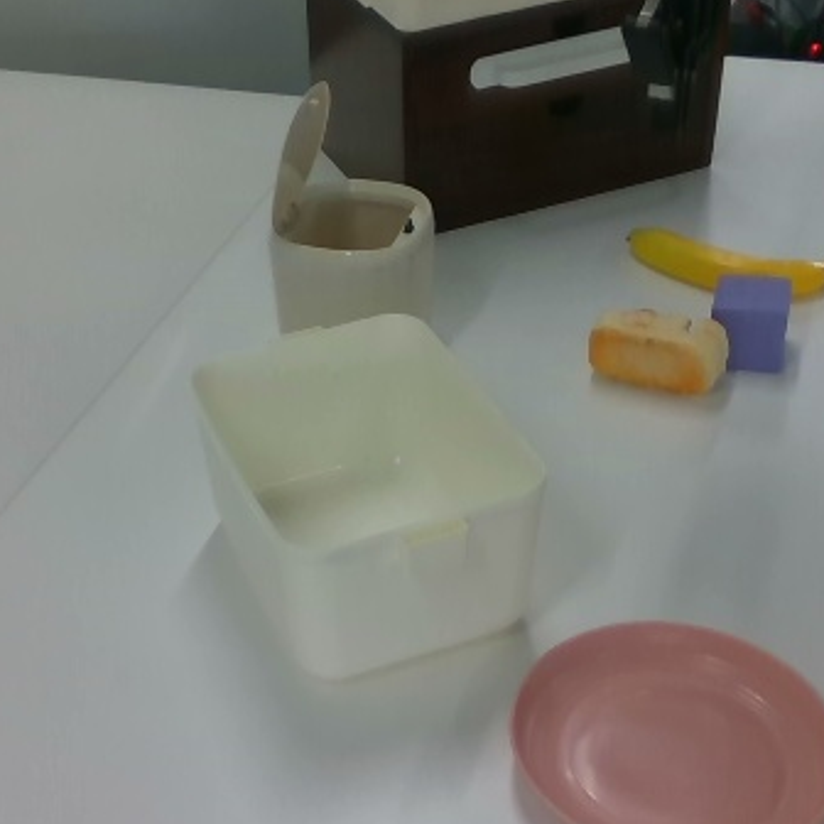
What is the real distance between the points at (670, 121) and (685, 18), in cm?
7.5
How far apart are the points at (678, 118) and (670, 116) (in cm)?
0.7
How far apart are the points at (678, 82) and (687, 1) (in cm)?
5.7
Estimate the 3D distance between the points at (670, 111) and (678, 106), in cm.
0.6
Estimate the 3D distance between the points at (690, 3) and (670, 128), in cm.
9.3
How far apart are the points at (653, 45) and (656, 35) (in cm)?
1.1
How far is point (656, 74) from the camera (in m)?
1.01
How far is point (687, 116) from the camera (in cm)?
106.5
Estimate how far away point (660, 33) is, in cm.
97.7
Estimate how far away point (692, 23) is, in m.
1.00
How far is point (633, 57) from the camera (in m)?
1.01
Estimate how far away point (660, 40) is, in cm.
98.0
